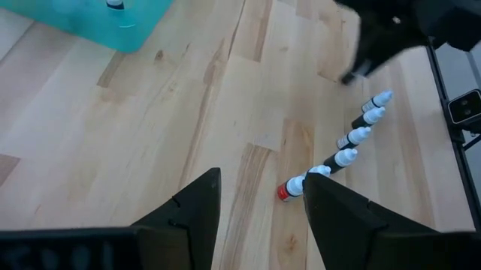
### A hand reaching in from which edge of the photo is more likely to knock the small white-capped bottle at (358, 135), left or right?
right

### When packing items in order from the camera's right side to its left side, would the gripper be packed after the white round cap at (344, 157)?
yes

